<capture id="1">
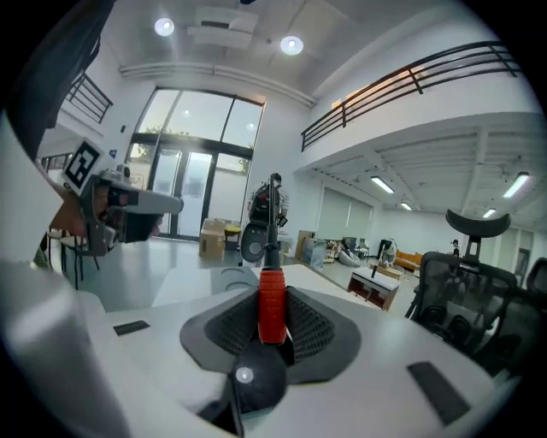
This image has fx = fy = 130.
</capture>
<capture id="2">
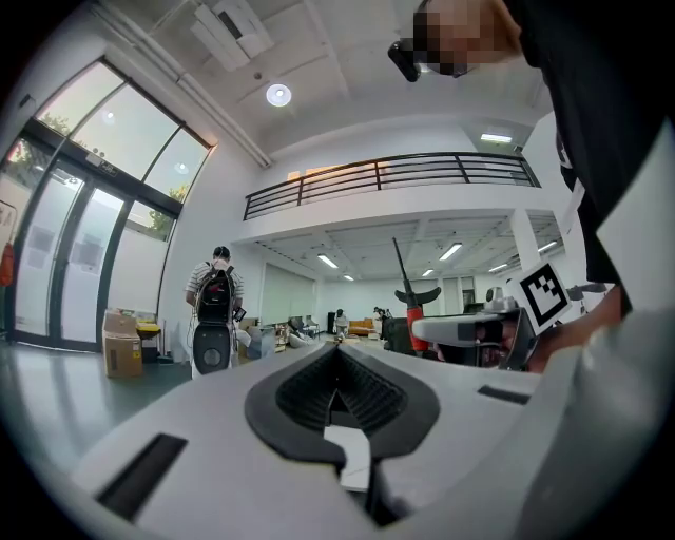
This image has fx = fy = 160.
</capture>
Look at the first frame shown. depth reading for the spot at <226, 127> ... 2.86 m.
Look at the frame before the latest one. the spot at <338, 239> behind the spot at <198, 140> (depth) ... 1.81 m.
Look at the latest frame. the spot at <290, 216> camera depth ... 2.65 m.
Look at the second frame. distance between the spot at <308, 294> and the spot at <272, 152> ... 5.06 m.
